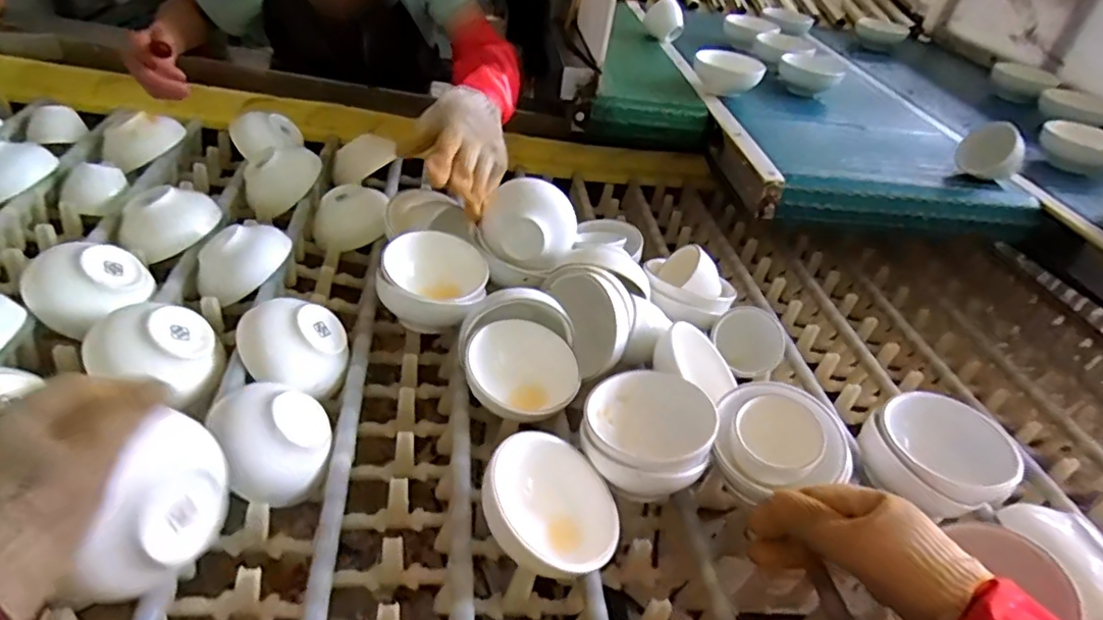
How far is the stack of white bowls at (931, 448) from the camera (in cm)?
58.4
